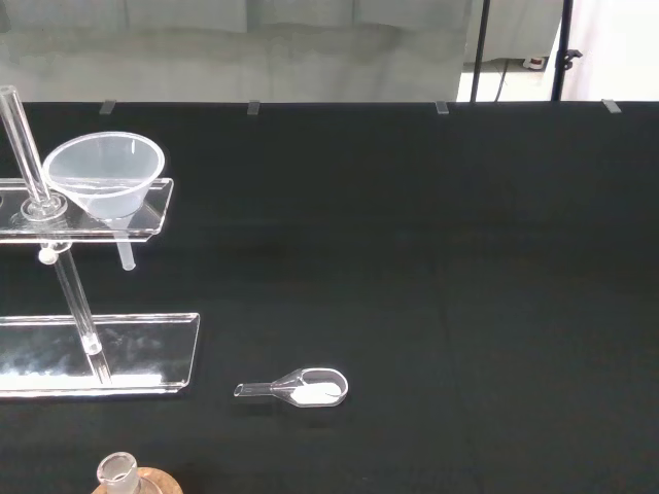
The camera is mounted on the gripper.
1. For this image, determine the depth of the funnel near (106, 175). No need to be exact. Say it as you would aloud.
fifty-two centimetres
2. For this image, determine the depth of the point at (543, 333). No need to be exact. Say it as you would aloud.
sixty-seven centimetres
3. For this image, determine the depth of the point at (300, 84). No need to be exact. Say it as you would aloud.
one hundred forty-eight centimetres
